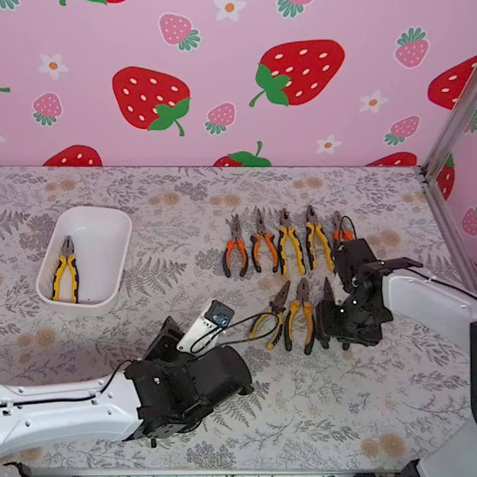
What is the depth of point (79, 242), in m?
1.07
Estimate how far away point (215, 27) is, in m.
0.98
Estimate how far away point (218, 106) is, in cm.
113.7
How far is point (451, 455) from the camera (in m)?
0.59
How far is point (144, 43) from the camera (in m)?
1.01
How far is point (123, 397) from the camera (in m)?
0.55
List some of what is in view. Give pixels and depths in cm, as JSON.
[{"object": "orange black pliers in box", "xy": [255, 240], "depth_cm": 108.8}, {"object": "white plastic storage box", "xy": [100, 236], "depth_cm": 109.1}, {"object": "yellow black combination pliers", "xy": [68, 258], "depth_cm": 104.5}]
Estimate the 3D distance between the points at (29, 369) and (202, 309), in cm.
39.3
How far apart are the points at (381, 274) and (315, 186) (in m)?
0.56
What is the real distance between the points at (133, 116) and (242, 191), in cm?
31.6
